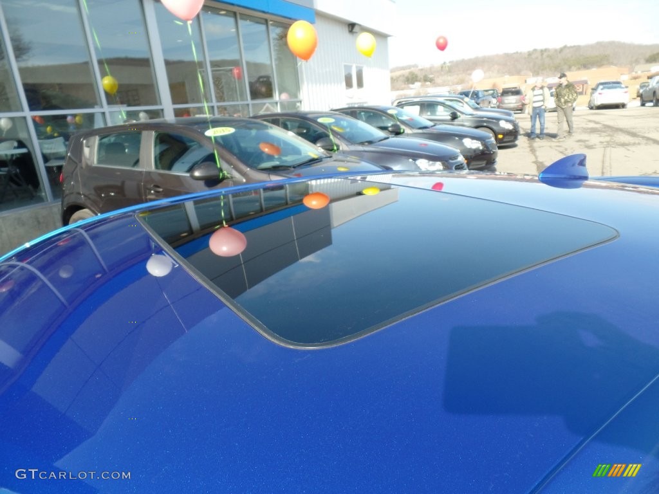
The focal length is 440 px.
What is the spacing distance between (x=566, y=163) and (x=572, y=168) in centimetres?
6

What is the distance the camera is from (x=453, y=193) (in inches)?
72.4

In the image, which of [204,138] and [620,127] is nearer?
[204,138]

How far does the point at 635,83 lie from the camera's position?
129 ft

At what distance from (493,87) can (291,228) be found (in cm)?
5788

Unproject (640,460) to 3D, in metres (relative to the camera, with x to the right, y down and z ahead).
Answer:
(0.47, 0.33, 0.67)

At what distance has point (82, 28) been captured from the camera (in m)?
6.73

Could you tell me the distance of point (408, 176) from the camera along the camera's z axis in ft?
7.71

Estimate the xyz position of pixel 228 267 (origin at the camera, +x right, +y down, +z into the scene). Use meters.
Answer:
(-0.30, 0.06, 1.30)

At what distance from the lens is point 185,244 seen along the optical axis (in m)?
1.49

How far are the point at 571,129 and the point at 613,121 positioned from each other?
5.42 metres

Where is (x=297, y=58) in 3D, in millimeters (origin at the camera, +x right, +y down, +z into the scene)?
(-861, -4988, 11648)

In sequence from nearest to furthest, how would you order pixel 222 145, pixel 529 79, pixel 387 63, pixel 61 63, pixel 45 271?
1. pixel 45 271
2. pixel 222 145
3. pixel 61 63
4. pixel 387 63
5. pixel 529 79

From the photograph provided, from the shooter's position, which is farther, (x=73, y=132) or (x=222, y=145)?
(x=73, y=132)

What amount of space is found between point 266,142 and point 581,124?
52.9ft

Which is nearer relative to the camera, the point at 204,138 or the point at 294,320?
the point at 294,320

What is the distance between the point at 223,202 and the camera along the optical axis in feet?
6.64

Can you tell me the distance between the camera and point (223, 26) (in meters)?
9.55

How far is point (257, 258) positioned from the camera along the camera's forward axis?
1.35 meters

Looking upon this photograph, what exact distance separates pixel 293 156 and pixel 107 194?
190cm

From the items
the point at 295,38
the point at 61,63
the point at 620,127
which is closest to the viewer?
the point at 61,63

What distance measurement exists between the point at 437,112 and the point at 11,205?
10.5 m

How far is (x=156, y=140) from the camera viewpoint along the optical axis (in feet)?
14.3
